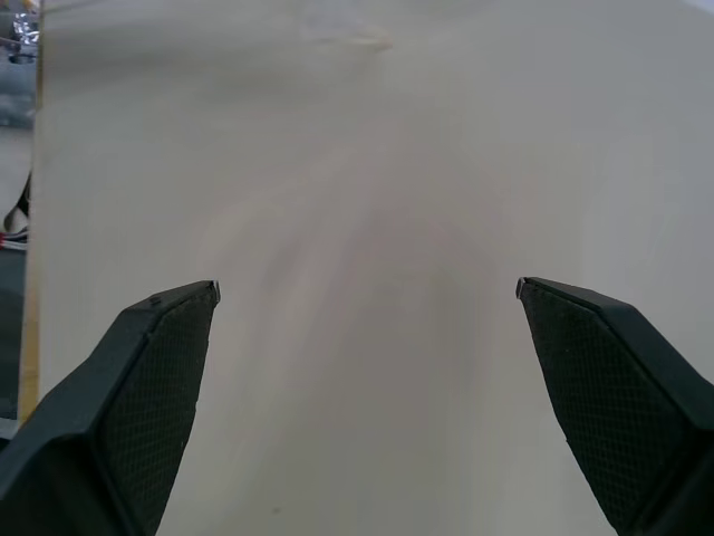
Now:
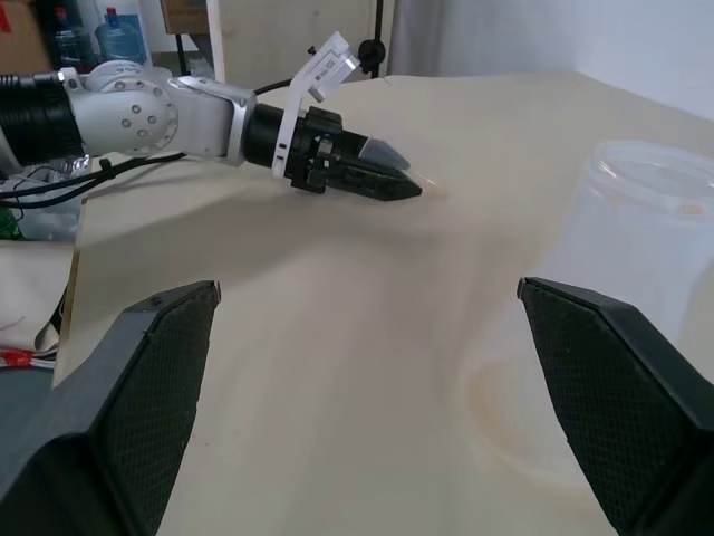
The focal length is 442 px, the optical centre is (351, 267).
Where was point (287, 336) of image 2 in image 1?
[235, 147]
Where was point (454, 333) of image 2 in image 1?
[382, 149]
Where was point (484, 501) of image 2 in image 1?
[389, 252]
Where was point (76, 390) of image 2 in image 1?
on the gripper
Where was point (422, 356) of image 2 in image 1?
[352, 164]
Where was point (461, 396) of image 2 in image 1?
[381, 190]
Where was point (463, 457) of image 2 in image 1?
[377, 227]
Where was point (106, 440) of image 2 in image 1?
on the gripper
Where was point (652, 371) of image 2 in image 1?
on the gripper
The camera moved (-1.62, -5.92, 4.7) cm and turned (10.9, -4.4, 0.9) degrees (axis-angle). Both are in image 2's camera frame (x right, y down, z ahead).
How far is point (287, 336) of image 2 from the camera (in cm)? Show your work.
Same point in image 1: (235, 147)
Lens distortion: small
Corrected for the turn = (235, 147) rotated by (-10.9, 4.4, -0.9) degrees = (273, 237)
Shift in y = 237 - 336 = -99 px
Pixels from centre = 237 - 267 = -30 px
Depth = (focal length * move down - pixels from centre * move ahead) / shift = (442 * (-5.92) - (-30) * 4.7) / (-99) = (-2616.64 - (-141)) / (-99) = -2475.64 / (-99) = 25.0 cm
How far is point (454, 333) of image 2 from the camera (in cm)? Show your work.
Same point in image 1: (382, 149)
Lens distortion: small
Corrected for the turn = (382, 149) rotated by (-10.9, 4.4, -0.9) degrees = (414, 234)
Shift in y = 234 - 333 = -99 px
Pixels from centre = 234 - 267 = -33 px
Depth = (focal length * move down - pixels from centre * move ahead) / shift = (442 * (-5.92) - (-33) * 4.7) / (-99) = (-2616.64 - (-155.1)) / (-99) = -2461.54 / (-99) = 24.9 cm
